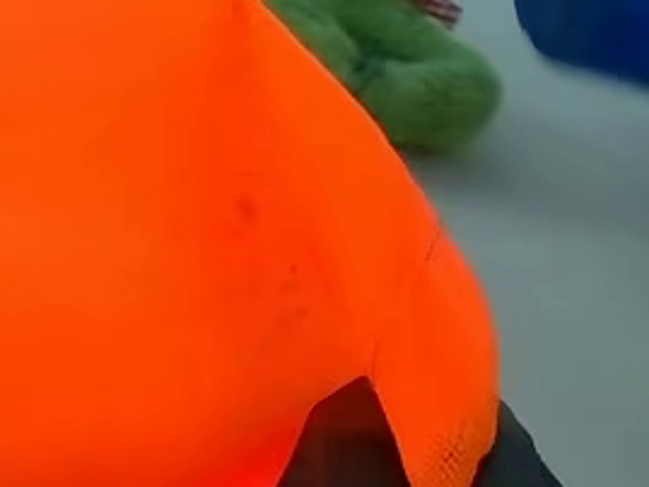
Which sits closer to the camera, the spot at (539, 3) or the spot at (367, 27), in this frame? Use a full sentence.
For the spot at (539, 3) versus the spot at (367, 27), closer to the camera is the spot at (539, 3).
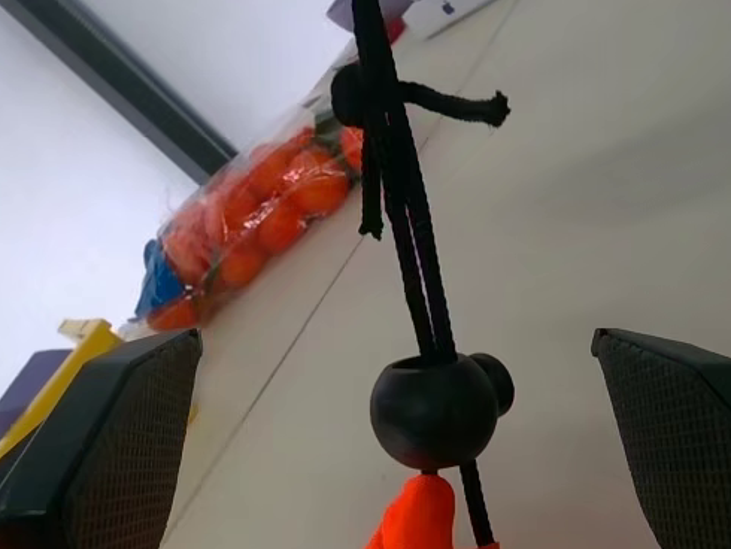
Which sits closer to the camera, the spot at (123, 54) or the spot at (260, 408), in this frame? Use a full sentence.
For the spot at (123, 54) versus the spot at (260, 408), closer to the camera is the spot at (260, 408).
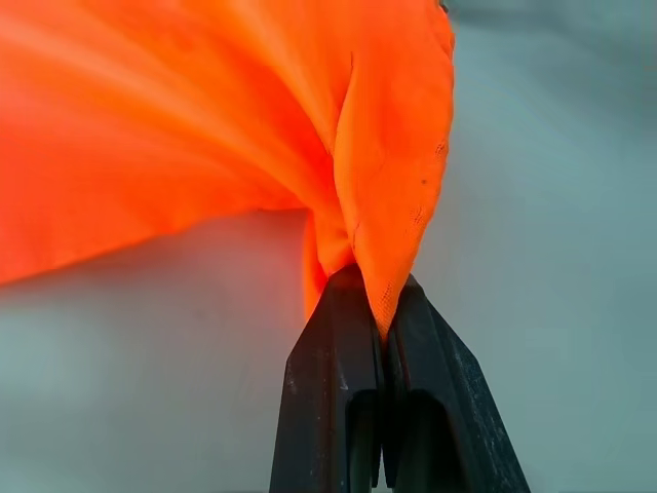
Which sits closer to the camera, the spot at (252, 133) or the spot at (489, 431), in this frame? Use a full sentence.
For the spot at (252, 133) versus the spot at (489, 431), closer to the camera is the spot at (489, 431).
